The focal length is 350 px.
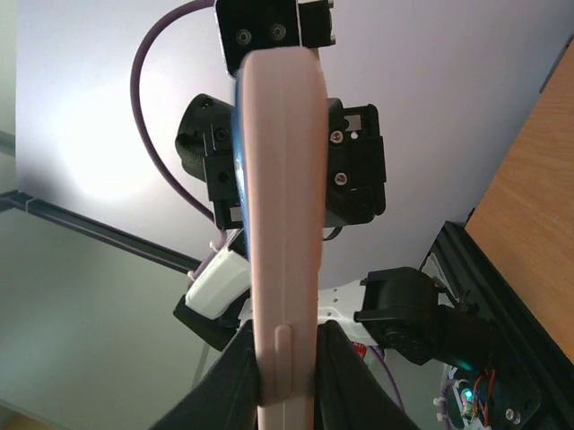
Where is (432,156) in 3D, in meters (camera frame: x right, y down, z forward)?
(0.264, -0.103, 0.631)

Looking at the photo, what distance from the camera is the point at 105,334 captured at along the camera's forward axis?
3.256 ft

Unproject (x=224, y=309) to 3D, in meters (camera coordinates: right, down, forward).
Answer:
(-0.082, 0.127, 0.463)

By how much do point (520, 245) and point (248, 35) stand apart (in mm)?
404

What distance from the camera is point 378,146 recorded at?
0.656ft

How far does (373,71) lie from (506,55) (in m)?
0.21

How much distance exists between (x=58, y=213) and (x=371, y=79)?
74.9cm

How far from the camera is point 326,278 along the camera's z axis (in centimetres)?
76.3

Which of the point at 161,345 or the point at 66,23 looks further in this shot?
the point at 161,345

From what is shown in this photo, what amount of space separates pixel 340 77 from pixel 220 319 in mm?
448

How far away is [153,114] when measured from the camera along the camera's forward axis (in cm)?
69.4

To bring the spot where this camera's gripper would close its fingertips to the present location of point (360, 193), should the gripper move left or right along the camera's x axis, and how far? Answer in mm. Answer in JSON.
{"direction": "right", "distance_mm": 38}

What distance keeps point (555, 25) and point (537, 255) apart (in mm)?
391

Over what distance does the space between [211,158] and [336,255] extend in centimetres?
56.5

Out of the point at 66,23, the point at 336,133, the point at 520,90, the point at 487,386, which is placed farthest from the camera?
the point at 66,23

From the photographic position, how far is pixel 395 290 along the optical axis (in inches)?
14.89

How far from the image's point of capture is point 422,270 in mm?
688

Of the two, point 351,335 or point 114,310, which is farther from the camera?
point 114,310

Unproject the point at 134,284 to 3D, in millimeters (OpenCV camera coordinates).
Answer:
(-392, 184, 902)

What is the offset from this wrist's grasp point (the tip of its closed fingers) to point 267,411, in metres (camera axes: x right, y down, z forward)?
(-0.006, 0.011, -0.018)

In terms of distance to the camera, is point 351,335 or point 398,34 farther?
point 398,34

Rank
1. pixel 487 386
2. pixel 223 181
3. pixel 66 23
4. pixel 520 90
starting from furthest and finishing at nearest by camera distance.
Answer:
pixel 66 23 → pixel 520 90 → pixel 487 386 → pixel 223 181

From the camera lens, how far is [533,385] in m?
0.31

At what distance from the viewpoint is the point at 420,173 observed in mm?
646

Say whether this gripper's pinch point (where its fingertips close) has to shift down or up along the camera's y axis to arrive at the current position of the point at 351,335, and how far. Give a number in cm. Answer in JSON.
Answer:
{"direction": "down", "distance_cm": 10.7}

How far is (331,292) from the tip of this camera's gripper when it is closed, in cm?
34.3

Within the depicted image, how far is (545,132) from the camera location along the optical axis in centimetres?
44.9
